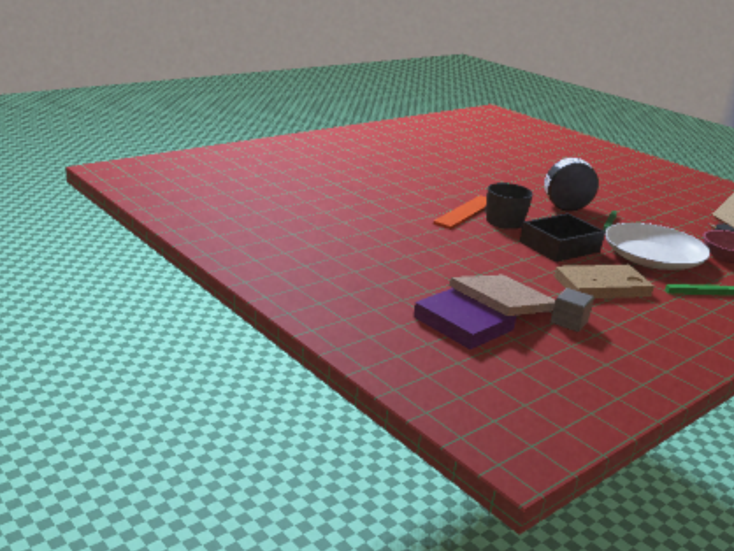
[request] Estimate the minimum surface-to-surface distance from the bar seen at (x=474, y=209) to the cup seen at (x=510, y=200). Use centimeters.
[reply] 1.8cm
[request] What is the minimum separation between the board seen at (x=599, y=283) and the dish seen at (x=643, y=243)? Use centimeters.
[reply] 2.3cm
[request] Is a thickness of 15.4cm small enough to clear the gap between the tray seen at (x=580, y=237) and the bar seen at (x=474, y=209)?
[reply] no
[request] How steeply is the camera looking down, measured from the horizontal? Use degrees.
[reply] 26°
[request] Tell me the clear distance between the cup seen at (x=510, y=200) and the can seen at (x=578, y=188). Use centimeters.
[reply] 6.9cm
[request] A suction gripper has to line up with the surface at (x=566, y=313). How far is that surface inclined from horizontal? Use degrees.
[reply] 89°
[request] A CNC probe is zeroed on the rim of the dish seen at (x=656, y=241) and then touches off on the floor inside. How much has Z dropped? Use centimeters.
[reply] 2.1cm
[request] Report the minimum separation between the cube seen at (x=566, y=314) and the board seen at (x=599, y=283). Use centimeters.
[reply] 5.0cm
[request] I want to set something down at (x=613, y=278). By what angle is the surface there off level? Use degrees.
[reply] 1°
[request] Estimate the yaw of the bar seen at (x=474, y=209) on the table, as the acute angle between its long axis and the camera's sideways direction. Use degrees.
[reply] 56°
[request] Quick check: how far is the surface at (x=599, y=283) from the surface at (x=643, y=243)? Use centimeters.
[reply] 22.3cm
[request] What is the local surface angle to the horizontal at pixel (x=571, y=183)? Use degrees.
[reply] 90°
